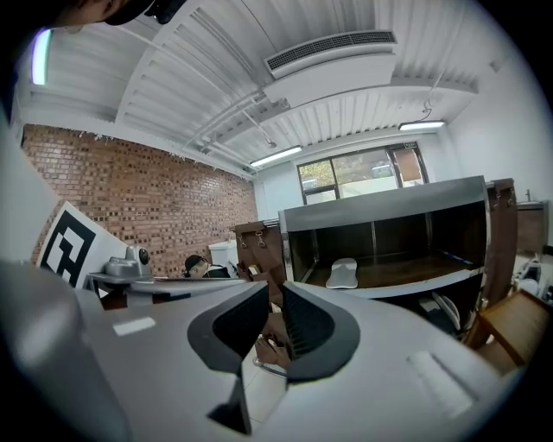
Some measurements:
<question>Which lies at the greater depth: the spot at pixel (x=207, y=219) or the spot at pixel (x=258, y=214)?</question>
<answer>From the camera's viewpoint, the farther of the spot at pixel (x=207, y=219) and the spot at pixel (x=258, y=214) is the spot at pixel (x=258, y=214).</answer>
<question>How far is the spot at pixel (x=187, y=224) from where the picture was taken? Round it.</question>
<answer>The spot at pixel (x=187, y=224) appears at a camera distance of 1.9 m.</answer>
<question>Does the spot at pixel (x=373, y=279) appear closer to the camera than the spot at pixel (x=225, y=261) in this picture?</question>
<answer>yes</answer>
